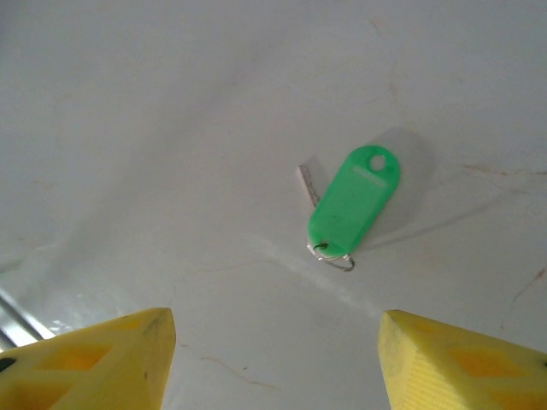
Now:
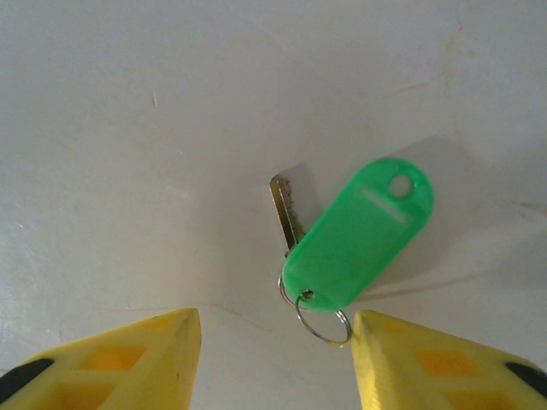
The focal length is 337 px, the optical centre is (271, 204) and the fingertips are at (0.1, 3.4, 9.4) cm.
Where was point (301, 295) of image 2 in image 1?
[320, 246]
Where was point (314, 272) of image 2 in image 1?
[327, 227]
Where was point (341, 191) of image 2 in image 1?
[338, 170]
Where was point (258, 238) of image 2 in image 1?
[293, 209]
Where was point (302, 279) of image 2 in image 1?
[319, 233]
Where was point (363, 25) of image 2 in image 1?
[338, 71]
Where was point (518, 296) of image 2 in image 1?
[482, 237]
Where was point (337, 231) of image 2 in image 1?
[338, 196]
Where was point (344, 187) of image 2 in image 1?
[340, 167]
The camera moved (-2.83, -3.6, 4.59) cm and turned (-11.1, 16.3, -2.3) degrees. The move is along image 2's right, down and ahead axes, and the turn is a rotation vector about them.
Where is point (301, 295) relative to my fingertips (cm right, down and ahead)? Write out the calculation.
In image 1: (320, 246)
Lens distortion: small
With the camera's turn undone = (320, 246) rotated by (11.1, -16.3, 2.3) degrees = (223, 180)
Parallax in y = 180 - 295 = -115 px
Pixels from centre = 180 - 204 = -24 px
Depth = (focal length × move down - pixels from centre × move ahead) / parallax = (337 × (-3.6) - (-24) × 4.59) / (-115) = (-1213.2 - (-110.16)) / (-115) = -1103.04 / (-115) = 9.6 cm
Right of the camera = (x - centre x) × depth / focal length = (301 - 271) × 9.6 / 337 = 0.9 cm
Down from the camera = (y - centre y) × depth / focal length = (295 - 204) × 9.6 / 337 = 2.6 cm
Offset = (right, down, depth) - fingertips = (0.9, 2.6, 9.6) - (0.1, 3.4, 9.4) = (0.8, -0.8, 0.2) cm
Between the fingers? maybe
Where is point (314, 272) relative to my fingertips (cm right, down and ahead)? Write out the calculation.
In image 1: (327, 227)
Lens distortion: small
With the camera's turn undone = (327, 227) rotated by (11.1, -16.3, 2.3) degrees = (231, 161)
Parallax in y = 161 - 272 = -111 px
Pixels from centre = 161 - 204 = -43 px
Depth = (focal length × move down - pixels from centre × move ahead) / parallax = (337 × (-3.6) - (-43) × 4.59) / (-111) = (-1213.2 - (-197.37)) / (-111) = -1015.83 / (-111) = 9.2 cm
Right of the camera = (x - centre x) × depth / focal length = (314 - 271) × 9.2 / 337 = 1.2 cm
Down from the camera = (y - centre y) × depth / focal length = (272 - 204) × 9.2 / 337 = 1.9 cm
Offset = (right, down, depth) - fingertips = (1.2, 1.9, 9.2) - (0.1, 3.4, 9.4) = (1.1, -1.5, -0.2) cm
Between the fingers? maybe
